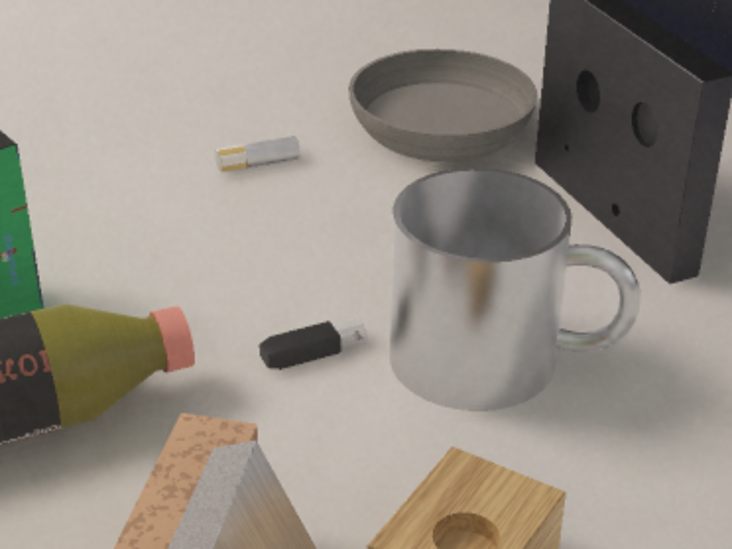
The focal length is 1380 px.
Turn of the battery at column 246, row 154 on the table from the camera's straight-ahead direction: 69°
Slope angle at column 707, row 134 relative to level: 90°
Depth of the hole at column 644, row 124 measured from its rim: 0.4 centimetres
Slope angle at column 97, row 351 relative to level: 51°
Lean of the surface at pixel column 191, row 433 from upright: 90°
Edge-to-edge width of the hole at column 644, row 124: 2.5 centimetres
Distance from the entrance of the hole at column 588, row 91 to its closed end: 0.7 centimetres
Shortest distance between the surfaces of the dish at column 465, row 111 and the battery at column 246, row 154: 4.2 centimetres
